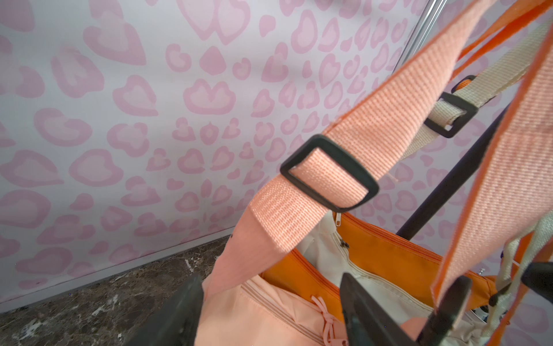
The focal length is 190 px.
Q1. As the camera sees it, on which side, left or right, is the black buckle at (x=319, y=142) free to be touched without a sideways swipe also catching the cream strap at (x=492, y=80)?
A1. left

Q2. A horizontal line sweeps up the photo from the bottom edge. Which of the black buckle or the cream strap at (x=492, y=80) does it touch first?
A2. the black buckle

Q3. Which side of the cream strap at (x=492, y=80) is its near side to the gripper, left or right, as the camera sees it?
A3. left

Q4. Would the peach strap at (x=375, y=131) be on the right or left hand side of a person looking over the camera's shoulder?
A4. right

